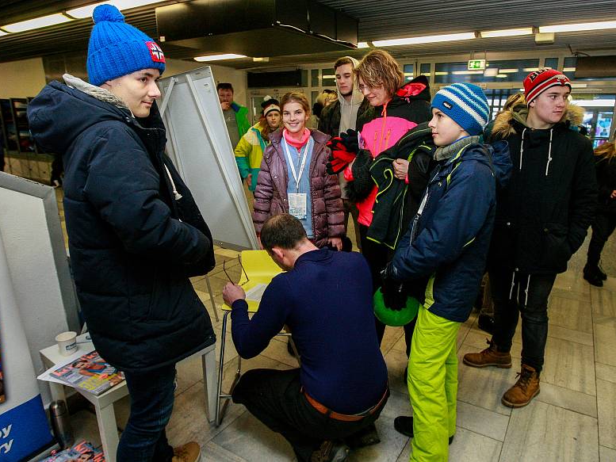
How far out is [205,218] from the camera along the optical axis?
8.34ft

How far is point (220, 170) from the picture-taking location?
2.20m

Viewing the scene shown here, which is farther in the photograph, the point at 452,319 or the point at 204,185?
the point at 204,185

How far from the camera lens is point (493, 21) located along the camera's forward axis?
5.58m

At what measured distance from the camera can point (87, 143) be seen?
1075 millimetres

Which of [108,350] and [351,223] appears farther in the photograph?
[351,223]

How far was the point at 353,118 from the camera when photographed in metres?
3.00

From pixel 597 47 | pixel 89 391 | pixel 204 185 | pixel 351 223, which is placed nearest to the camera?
pixel 89 391

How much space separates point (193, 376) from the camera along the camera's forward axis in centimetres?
238

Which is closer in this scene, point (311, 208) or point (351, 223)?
point (311, 208)

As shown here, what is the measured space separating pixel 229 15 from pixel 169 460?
433 cm

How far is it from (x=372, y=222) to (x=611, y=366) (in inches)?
75.9

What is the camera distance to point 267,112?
142 inches

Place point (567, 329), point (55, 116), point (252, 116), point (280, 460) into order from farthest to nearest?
1. point (252, 116)
2. point (567, 329)
3. point (280, 460)
4. point (55, 116)

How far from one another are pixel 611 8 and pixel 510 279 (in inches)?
186

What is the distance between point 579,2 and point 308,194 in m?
4.48

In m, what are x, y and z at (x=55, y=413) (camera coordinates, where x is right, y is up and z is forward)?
(-1.11, -0.80, 1.78)

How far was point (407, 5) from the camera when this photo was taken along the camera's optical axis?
486 cm

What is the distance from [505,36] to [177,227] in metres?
7.19

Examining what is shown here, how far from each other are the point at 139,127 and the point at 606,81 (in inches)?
380

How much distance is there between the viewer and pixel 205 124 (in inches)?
82.9

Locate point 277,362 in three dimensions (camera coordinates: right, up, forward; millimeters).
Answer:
(-194, -827, 2539)

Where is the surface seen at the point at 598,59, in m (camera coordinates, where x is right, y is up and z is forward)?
(5.63, 3.32, 7.77)
